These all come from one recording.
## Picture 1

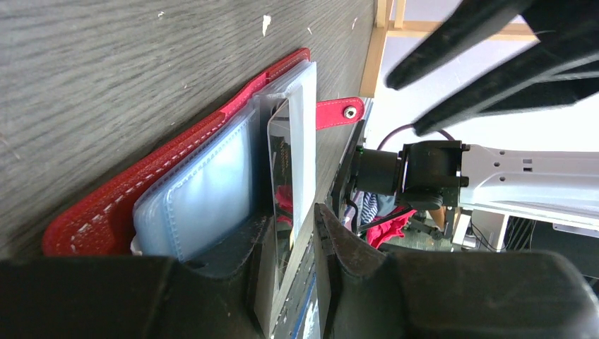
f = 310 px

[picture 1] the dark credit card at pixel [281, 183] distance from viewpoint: 0.132 m.
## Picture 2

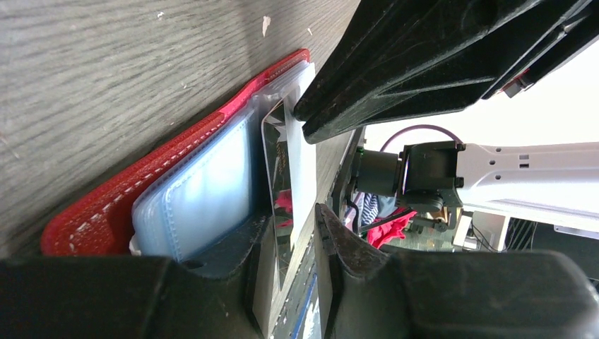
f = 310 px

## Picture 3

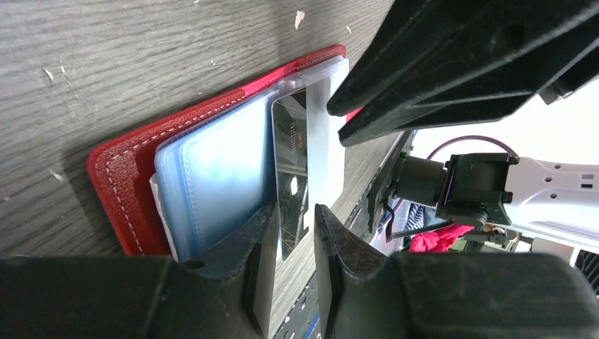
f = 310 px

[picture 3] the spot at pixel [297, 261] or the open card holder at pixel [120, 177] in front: The open card holder at pixel [120, 177].
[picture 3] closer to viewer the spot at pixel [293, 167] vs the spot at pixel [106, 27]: The spot at pixel [106, 27].
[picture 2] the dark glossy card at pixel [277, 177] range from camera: 0.128 m.
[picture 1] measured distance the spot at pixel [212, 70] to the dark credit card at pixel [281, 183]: 0.055 m.
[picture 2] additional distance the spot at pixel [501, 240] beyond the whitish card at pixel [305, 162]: 0.699 m.
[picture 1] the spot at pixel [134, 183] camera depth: 0.067 m.
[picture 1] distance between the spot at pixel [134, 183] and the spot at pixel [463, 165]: 0.384 m.
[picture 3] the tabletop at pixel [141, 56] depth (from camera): 0.080 m.
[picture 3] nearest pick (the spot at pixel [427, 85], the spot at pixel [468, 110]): The spot at pixel [427, 85].
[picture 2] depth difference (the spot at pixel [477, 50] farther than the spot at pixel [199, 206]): 0.036 m.
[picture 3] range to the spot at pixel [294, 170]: 0.146 m.
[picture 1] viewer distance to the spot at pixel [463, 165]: 0.370 m.
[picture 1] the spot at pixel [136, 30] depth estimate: 0.068 m.
